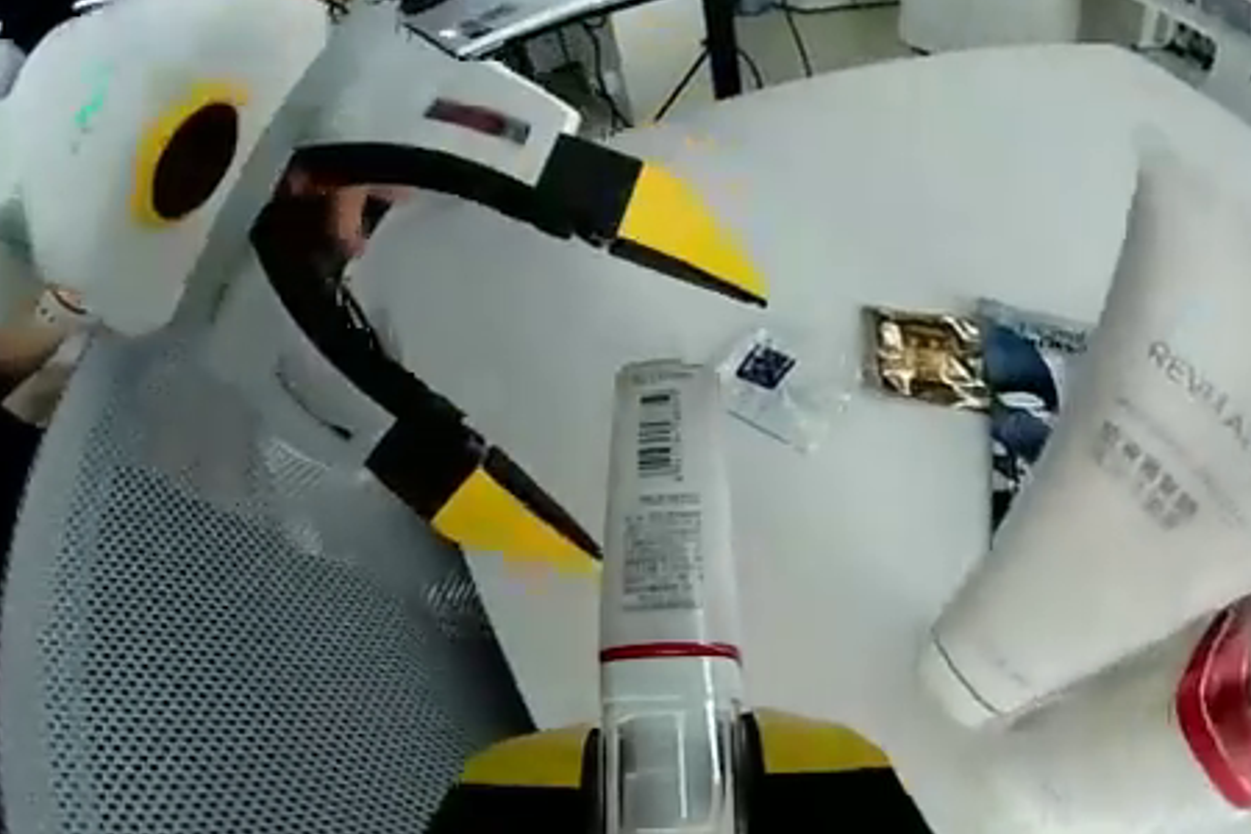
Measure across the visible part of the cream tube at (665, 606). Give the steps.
Physical span ≈ 2.7 cm
Edges: (601, 606), (735, 606)
Span in pixels = 735 − 601 = 134 px
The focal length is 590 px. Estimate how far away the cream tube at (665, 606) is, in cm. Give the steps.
Distance = focal length × physical span / span in pixels = 590 × 2.7 / 134 = 11.9 cm
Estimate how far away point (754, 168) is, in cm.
38.2
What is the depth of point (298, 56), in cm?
7.5
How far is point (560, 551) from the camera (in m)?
0.152
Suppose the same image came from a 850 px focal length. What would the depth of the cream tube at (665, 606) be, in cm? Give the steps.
Distance = focal length × physical span / span in pixels = 850 × 2.7 / 134 = 17.1 cm
